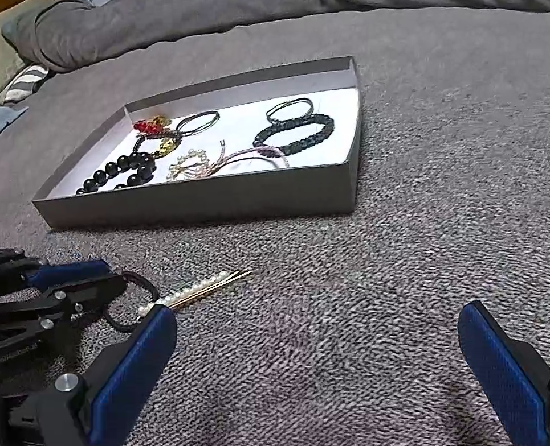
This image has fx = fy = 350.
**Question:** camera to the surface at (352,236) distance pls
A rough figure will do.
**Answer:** 19cm

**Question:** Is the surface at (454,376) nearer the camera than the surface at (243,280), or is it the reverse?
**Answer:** The surface at (454,376)

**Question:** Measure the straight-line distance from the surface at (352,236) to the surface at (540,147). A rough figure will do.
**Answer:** 17cm

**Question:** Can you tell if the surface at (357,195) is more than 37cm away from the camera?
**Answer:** No

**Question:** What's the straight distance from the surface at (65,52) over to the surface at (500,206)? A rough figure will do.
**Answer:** 122cm

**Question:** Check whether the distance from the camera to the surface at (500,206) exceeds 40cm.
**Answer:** No

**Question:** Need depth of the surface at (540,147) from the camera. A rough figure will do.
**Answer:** 20cm

